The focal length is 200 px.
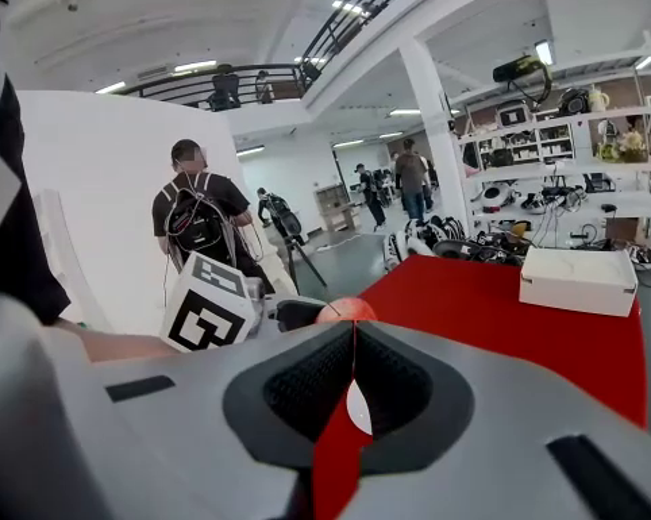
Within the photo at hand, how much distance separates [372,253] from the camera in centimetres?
304.0

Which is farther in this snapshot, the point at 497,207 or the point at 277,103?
the point at 277,103

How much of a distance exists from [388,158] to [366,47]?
12.914ft

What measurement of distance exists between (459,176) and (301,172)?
385.2cm

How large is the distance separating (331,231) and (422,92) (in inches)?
149.33

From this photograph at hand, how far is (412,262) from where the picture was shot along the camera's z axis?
0.71m

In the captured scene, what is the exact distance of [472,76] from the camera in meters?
2.45

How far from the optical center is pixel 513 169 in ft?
4.52

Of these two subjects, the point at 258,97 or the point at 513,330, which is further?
the point at 258,97

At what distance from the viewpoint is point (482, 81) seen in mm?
2646

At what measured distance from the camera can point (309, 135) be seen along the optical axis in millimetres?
4601

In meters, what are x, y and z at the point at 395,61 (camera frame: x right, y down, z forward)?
(0.770, -2.409, 1.682)

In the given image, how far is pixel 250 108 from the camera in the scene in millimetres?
2899

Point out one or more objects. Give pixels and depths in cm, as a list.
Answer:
- apple (349, 309): 25.2 cm

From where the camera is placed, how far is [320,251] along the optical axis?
12.788 feet

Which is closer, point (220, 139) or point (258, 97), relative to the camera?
point (220, 139)

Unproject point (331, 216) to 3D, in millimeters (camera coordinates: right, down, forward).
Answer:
(139, -1083, 5064)

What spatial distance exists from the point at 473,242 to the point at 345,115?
3.85 metres
